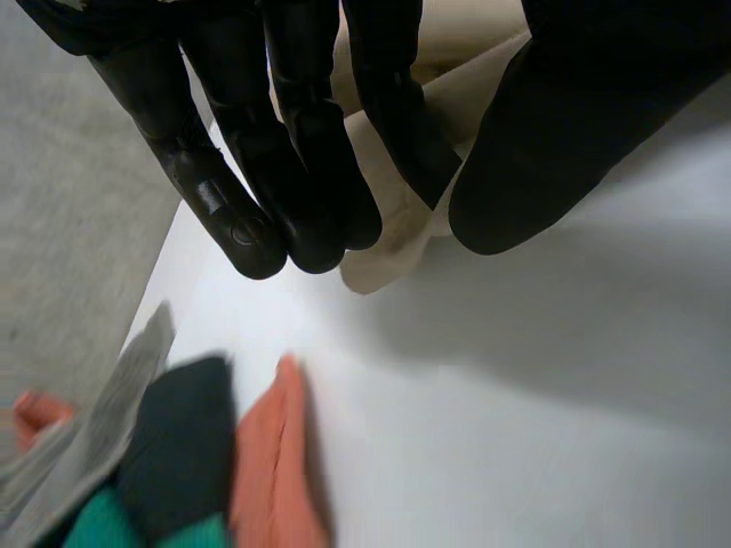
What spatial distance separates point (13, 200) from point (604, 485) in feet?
1.766

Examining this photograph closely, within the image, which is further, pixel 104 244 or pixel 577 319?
pixel 104 244

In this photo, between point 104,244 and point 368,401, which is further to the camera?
point 104,244

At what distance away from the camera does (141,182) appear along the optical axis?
0.511 metres

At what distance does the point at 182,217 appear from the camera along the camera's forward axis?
20.42 inches

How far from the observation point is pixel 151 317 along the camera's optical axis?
0.433 meters

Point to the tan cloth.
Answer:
(388, 246)

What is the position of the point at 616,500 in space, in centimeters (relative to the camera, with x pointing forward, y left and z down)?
(11.2, -6.3, 5.6)

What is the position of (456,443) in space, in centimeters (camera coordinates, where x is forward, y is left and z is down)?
(14.8, -3.0, 5.5)

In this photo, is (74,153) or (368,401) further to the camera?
(74,153)

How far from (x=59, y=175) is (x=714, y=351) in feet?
1.806

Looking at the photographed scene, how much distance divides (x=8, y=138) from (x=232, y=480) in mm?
430

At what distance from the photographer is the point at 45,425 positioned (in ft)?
1.484

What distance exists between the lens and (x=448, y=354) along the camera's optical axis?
0.548 ft

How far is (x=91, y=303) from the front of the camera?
486 millimetres

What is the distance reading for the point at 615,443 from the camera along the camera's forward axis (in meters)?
0.117

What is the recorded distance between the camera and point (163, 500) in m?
0.199

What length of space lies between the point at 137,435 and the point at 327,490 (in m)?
0.126
